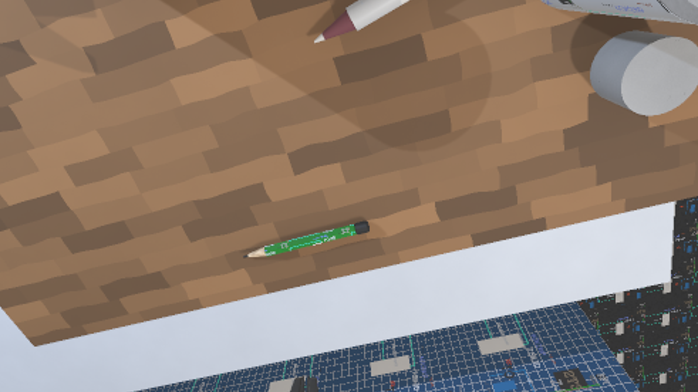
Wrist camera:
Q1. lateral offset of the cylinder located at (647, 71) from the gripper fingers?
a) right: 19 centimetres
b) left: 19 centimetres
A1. a

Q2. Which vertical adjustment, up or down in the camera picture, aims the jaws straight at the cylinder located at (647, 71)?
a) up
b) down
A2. a

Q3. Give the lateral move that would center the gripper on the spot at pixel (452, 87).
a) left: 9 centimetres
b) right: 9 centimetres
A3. b

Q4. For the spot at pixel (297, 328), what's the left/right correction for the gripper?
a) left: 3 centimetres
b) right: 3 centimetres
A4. a

